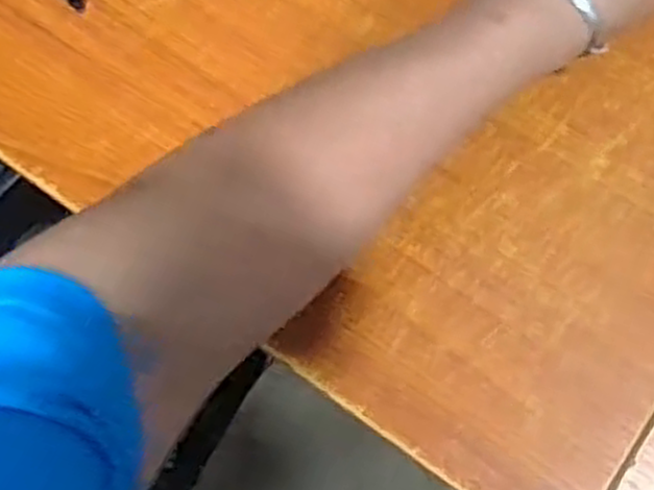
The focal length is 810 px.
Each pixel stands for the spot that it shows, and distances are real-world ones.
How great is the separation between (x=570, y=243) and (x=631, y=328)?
0.167 ft

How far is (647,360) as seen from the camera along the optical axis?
1.176ft

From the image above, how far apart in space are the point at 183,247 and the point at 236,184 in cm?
2.8

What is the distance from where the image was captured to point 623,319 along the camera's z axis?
14.44 inches

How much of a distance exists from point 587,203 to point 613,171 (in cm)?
2.2

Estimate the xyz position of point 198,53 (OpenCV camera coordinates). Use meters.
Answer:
(-0.063, -0.101, 0.450)

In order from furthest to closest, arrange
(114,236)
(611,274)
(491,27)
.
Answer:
(611,274) → (491,27) → (114,236)

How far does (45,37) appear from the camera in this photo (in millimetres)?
472

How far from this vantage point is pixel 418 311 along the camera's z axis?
389 mm

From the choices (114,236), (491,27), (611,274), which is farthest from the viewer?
(611,274)

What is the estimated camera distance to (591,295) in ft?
1.225

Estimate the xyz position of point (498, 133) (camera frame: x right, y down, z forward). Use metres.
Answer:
(0.087, -0.057, 0.404)

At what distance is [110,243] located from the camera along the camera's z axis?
0.971 feet

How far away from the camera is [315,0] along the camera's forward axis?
445 mm

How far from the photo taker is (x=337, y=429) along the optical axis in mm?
486

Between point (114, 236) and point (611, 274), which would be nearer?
point (114, 236)

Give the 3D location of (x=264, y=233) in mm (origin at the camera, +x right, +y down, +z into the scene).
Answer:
(-20, -5, 312)

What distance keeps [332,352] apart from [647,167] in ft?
0.587

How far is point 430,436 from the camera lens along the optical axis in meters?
0.373

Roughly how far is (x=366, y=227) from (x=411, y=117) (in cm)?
4.8
